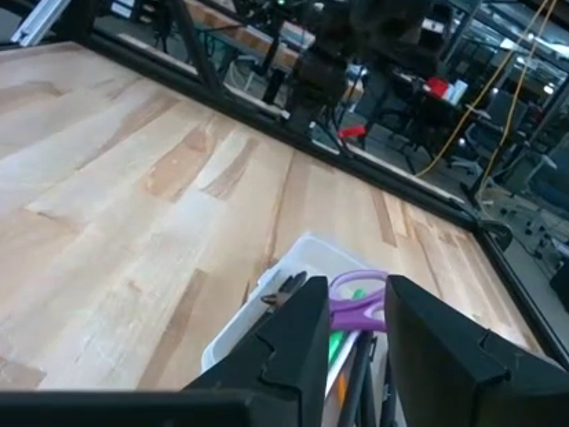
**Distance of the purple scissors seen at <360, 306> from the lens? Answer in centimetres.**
Around 34.7cm.

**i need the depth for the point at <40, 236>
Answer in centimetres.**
32.5cm.

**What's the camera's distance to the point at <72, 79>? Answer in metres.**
0.592m.

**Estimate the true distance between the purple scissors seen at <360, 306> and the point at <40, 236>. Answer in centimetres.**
They're about 23.6cm apart.

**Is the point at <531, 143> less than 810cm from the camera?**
yep

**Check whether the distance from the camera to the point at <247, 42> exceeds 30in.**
yep

